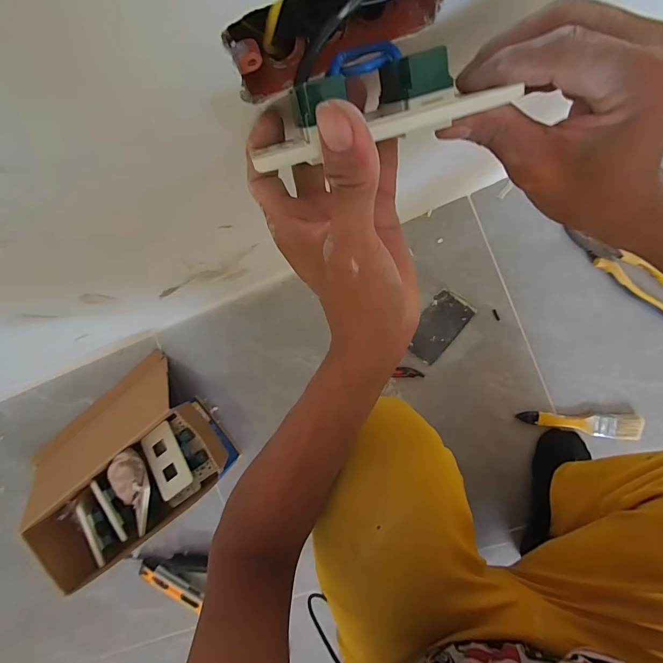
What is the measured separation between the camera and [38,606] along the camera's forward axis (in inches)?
28.26

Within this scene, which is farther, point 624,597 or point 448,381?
point 448,381

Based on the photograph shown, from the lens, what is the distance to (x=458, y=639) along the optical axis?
36.6cm

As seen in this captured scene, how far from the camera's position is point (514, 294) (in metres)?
0.617

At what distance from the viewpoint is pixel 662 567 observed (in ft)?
1.047

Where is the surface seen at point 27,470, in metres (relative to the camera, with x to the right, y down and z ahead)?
(-0.612, 0.281, 0.762)

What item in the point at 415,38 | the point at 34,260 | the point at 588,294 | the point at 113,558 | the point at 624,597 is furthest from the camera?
the point at 113,558

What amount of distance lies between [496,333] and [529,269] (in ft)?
0.372

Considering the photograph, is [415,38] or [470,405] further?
[470,405]

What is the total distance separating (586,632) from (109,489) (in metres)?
0.712

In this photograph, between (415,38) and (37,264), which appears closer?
(415,38)

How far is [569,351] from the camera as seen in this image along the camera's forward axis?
61.1cm

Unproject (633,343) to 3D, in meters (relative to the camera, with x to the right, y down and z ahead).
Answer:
(0.465, 0.019, 0.584)

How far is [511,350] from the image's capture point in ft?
2.055

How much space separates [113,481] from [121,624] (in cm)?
35.0

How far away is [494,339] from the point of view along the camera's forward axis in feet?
2.060

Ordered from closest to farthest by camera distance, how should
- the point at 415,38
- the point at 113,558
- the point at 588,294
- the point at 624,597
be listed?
the point at 415,38, the point at 624,597, the point at 588,294, the point at 113,558

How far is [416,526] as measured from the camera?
0.977 ft

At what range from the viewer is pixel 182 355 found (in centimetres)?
70.2

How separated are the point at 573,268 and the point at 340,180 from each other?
0.569 meters

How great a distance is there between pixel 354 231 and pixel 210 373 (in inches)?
23.57

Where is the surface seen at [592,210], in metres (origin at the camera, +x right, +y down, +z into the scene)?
(0.134, -0.062, 0.194)

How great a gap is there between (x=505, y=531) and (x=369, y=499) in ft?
1.568
